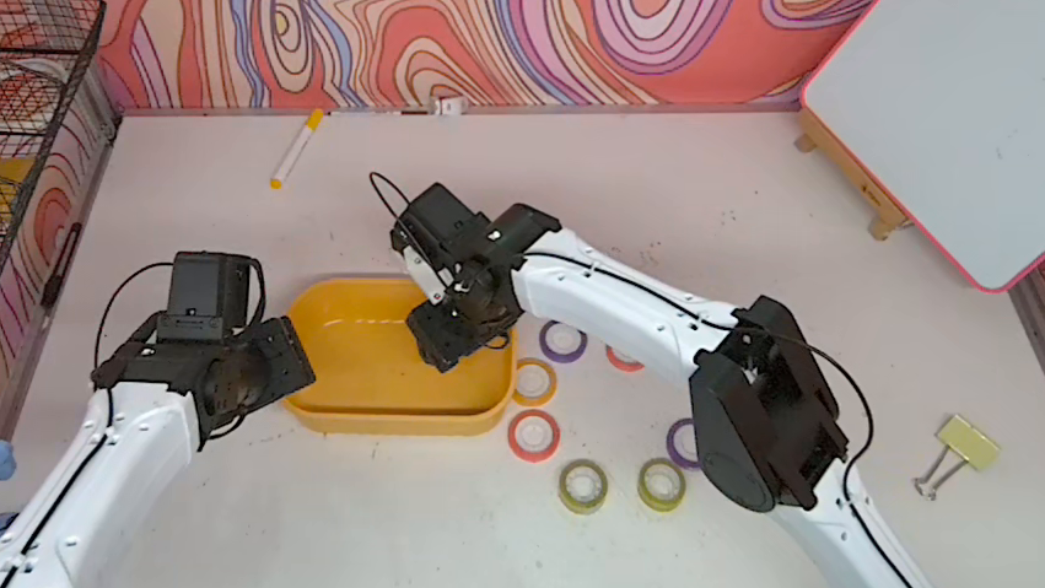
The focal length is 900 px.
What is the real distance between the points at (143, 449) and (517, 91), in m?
0.81
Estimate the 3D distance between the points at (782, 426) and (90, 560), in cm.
43.7
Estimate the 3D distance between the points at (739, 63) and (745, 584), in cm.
66.2
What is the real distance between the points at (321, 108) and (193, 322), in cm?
59.0
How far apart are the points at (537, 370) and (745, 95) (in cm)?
52.7
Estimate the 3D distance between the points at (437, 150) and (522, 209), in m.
0.45
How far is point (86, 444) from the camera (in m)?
0.53
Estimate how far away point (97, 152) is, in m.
1.24
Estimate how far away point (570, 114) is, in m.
1.25
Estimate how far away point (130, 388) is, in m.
0.58
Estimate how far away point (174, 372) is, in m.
0.60
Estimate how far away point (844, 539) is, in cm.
62.9
